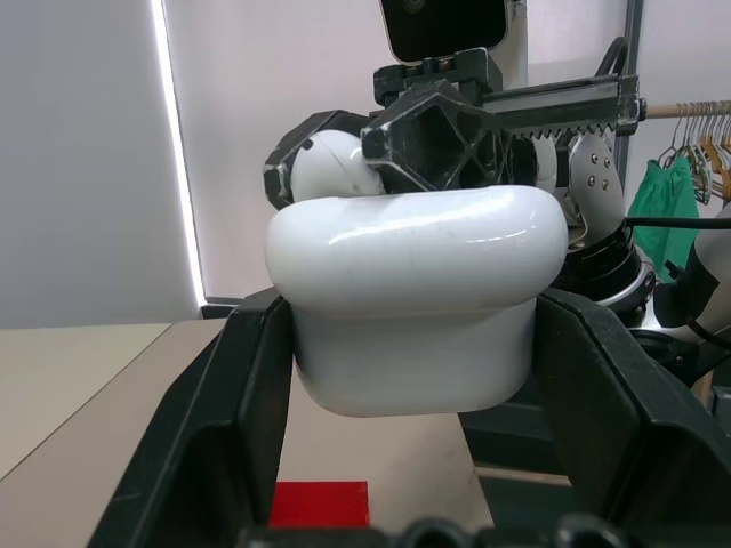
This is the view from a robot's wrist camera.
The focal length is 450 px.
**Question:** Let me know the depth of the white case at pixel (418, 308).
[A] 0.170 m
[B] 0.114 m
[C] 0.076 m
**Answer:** C

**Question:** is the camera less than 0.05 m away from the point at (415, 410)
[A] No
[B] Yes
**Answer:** A

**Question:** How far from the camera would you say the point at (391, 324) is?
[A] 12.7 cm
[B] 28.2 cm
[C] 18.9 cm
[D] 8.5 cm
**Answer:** D

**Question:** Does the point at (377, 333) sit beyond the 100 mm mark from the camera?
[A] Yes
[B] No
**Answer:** B

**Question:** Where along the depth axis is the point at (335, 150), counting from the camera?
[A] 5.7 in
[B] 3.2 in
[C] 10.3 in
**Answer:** B

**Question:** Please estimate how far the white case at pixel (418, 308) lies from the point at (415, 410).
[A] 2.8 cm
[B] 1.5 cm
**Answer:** A

